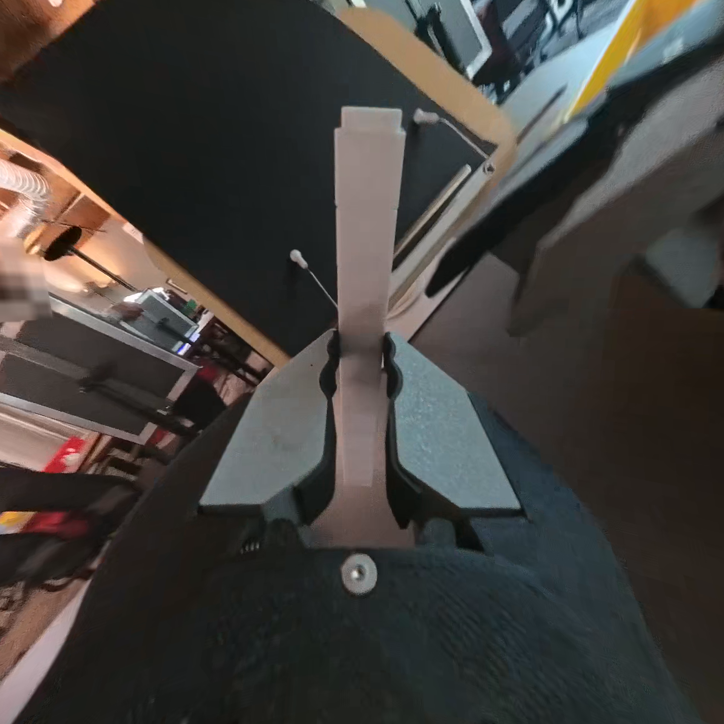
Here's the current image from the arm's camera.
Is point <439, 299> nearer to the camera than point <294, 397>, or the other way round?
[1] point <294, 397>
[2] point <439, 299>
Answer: 1
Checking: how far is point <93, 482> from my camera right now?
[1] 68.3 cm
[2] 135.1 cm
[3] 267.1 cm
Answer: 2
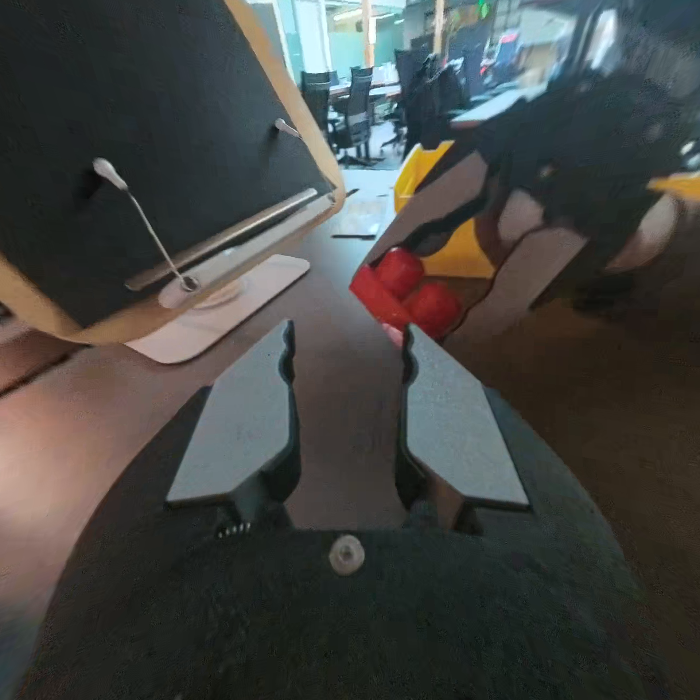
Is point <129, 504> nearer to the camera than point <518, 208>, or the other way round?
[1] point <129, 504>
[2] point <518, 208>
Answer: 1
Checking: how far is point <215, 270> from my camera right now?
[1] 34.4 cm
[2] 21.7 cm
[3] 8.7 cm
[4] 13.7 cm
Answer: 2
